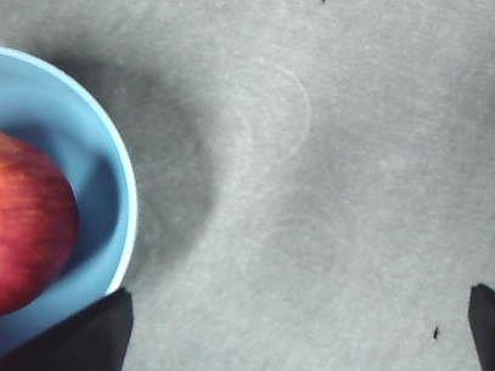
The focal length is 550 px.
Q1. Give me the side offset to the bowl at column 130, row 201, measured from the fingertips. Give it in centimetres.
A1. 6.1 cm to the left

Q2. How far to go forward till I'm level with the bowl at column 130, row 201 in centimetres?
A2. 7.1 cm

